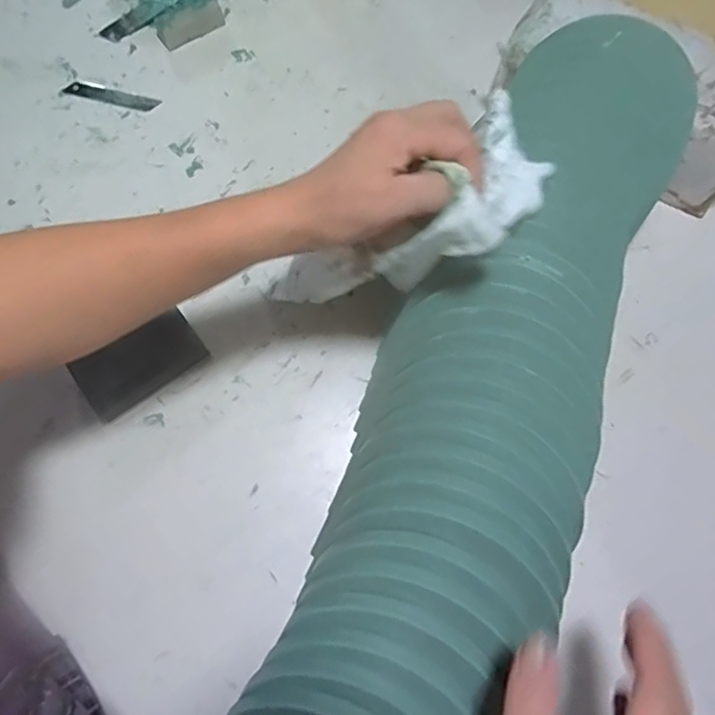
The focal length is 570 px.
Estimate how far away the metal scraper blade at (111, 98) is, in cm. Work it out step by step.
Endpoints: (66, 86), (157, 107)
True size ≈ 9.6 cm
Size in pixels = √((157 − 66)² + (107 − 86)²) = 93 px
Distance from the camera = focal length × true size / size in pixels = 570 × 9.6 / 93 = 58.8 cm
